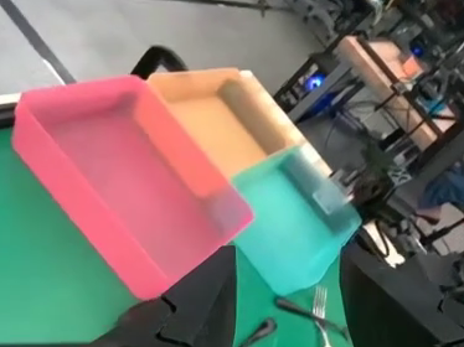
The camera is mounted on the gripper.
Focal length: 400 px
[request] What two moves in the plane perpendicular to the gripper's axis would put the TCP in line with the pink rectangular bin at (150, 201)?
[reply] The gripper should go 14.3 centimetres left and 13.0 centimetres down.
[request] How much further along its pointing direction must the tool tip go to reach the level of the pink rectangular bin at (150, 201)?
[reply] 39.0 centimetres more.
